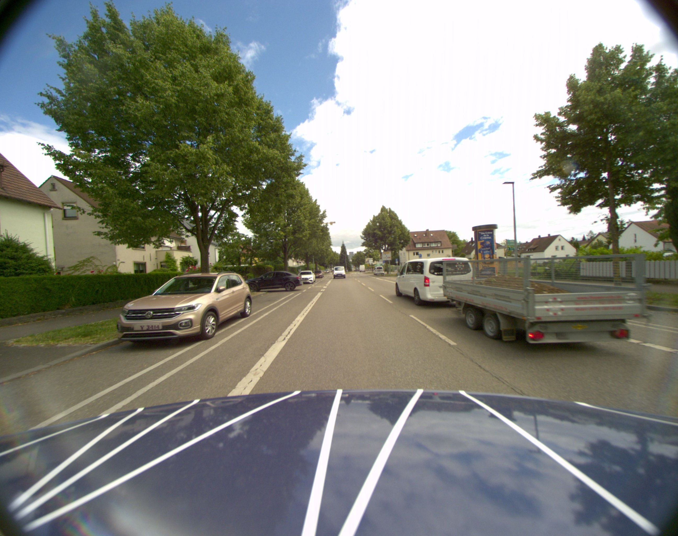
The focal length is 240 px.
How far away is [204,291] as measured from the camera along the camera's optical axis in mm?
7866

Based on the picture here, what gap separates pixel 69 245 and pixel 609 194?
39.6 m

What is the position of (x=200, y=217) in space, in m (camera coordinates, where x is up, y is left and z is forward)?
(2.49, 6.58, 11.21)

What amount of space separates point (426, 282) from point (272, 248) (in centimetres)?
2298

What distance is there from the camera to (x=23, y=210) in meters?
15.6

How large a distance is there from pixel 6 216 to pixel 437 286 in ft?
82.4

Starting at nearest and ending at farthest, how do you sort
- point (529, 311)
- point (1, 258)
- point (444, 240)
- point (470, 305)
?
point (529, 311), point (470, 305), point (1, 258), point (444, 240)

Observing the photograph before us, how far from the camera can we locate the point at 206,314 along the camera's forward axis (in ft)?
17.8

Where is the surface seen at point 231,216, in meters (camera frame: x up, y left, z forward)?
(3.10, 6.22, 13.63)

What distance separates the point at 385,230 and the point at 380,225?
2.31 meters

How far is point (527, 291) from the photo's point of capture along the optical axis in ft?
13.4

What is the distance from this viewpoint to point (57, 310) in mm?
8482

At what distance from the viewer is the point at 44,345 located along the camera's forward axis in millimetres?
5620

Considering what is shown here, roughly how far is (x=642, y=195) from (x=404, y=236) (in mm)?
34243

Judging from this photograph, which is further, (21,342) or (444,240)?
(444,240)

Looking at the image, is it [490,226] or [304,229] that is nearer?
[490,226]

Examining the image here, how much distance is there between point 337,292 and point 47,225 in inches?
828

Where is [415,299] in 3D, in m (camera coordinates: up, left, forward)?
(-1.14, -3.00, 9.53)

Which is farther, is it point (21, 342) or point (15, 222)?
point (15, 222)

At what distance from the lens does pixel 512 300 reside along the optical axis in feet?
13.3

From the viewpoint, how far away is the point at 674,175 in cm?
804

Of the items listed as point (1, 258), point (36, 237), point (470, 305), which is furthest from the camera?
point (36, 237)

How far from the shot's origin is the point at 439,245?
7431cm
